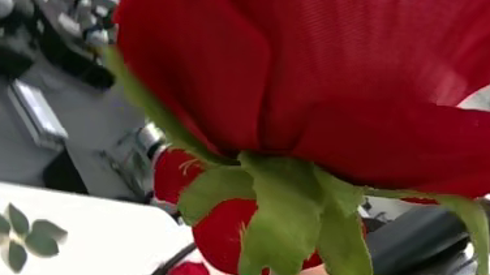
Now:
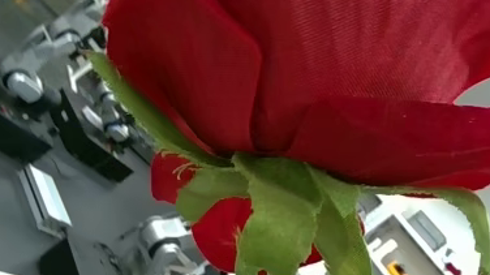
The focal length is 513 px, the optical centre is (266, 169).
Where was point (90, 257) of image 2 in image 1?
[91, 165]
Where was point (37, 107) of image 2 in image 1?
[11, 21]
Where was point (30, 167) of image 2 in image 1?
[17, 83]
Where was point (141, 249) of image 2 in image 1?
[139, 152]
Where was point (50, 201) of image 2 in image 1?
[42, 115]
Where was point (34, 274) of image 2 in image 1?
[41, 184]
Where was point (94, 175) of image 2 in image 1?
[81, 84]
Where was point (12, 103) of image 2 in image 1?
out of view
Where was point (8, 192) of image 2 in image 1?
[0, 111]
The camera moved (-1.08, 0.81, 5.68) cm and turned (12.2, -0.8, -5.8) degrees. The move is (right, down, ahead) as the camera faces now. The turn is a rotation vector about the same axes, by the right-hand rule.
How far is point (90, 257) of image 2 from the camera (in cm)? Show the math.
Same point in image 1: (91, 165)
Lens distortion: small
With the camera's turn undone = (91, 165) rotated by (-12.2, 0.8, 5.8) degrees = (92, 258)
Disparity in x = 92 - 90 = 2 px, too small to triangulate
Depth: about 240.7 cm
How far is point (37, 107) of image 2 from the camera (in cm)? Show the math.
Same point in image 1: (11, 21)
Lens distortion: small
With the camera's turn undone = (11, 21) rotated by (-12.2, 0.8, 5.8) degrees = (40, 111)
Disparity in y = 111 - 107 = 4 px, too small to triangulate
Depth: about 289.3 cm
